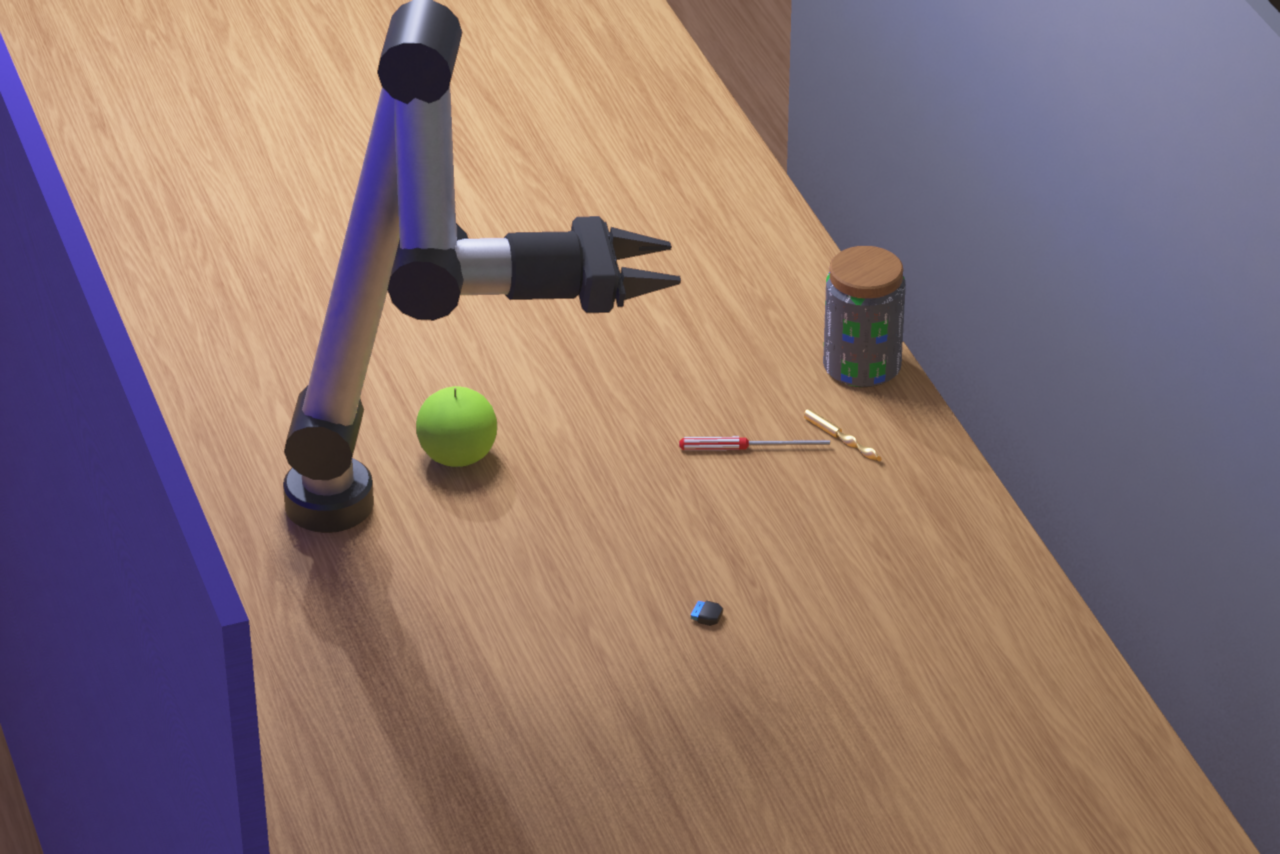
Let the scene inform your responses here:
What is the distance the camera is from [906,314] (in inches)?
183.17

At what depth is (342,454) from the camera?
352.0 cm

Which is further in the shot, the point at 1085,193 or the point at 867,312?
the point at 1085,193

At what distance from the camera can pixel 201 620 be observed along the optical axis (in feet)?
8.847

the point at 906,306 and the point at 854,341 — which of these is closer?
the point at 854,341

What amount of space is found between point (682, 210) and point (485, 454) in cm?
48.7

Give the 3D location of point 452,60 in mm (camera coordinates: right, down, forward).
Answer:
(-164, -321, 3253)

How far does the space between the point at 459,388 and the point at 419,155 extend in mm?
413

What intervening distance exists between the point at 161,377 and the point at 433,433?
0.330 m

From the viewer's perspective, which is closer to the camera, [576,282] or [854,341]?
[576,282]

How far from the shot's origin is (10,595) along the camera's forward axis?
13.108 feet

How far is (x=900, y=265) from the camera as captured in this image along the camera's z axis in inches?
145.92

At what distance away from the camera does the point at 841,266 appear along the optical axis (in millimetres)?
3705

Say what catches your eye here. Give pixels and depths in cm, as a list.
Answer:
- plug (707, 613): 346.9 cm

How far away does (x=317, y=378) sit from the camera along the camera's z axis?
11.451 feet

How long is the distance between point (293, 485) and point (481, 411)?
0.198m

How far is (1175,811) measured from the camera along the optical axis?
3274mm

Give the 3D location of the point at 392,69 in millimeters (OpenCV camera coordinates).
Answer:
(-216, -312, 3247)
